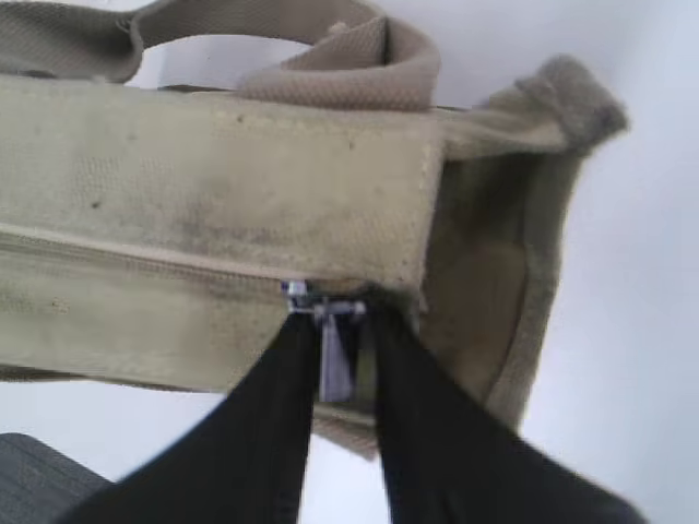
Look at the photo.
[INFO] depth reading for the surface at (655, 225): 11 in
[INFO] the surface at (440, 27) depth value: 11 in
[INFO] the surface at (226, 455) ↔ the surface at (440, 27) distance: 11 in
[INFO] the surface at (588, 457) depth estimate: 12 in
[INFO] the surface at (464, 82) z distance from camera: 11 in
[INFO] depth to the surface at (226, 455): 3 in
